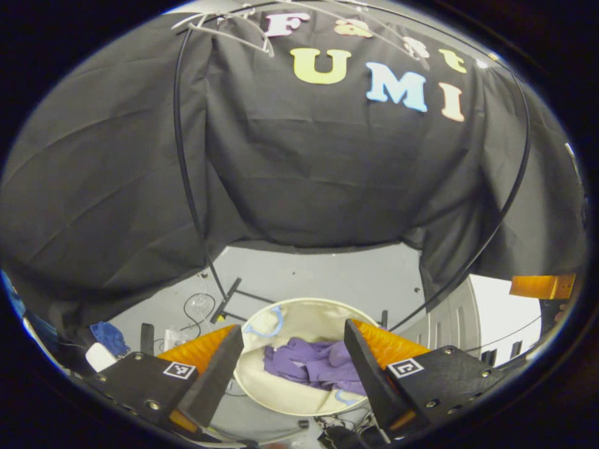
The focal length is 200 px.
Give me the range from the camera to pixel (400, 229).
1.158 m
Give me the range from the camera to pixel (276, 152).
0.962 m
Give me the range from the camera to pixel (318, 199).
1.060 m
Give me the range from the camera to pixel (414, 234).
1.171 m
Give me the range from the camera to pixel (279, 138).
0.924 m
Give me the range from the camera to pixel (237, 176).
1.043 m
